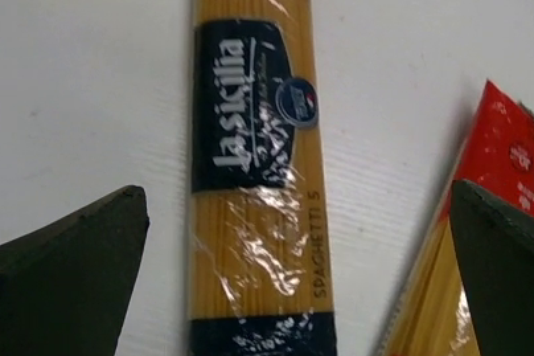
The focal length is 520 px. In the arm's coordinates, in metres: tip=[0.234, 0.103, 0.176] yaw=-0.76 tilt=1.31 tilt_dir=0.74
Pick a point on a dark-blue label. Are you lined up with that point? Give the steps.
Dark-blue label: at (250, 102)
Going straight down, the gripper lands at: (234, 266)
Offset right in the picture ≈ 0.002 m
Offset up in the picture ≈ 0.088 m
Picture right, in the arm's axes = (cos(yaw), sin(yaw)) = (cos(-0.76), sin(-0.76)) = (0.725, -0.689)
Picture up, in the arm's axes = (-sin(yaw), cos(yaw)) = (0.689, 0.725)
Move = offset right × picture right + offset up × picture up = 0.002 × (0.725, -0.689) + 0.088 × (0.689, 0.725) = (0.062, 0.062) m
Goal = tip + move = (0.234, 0.103) + (0.062, 0.062) = (0.296, 0.165) m
Length of the move = √(0.062² + 0.062²) = 0.088 m
Lined up (within 0.02 m)? 0.088 ≥ 0.02, so no
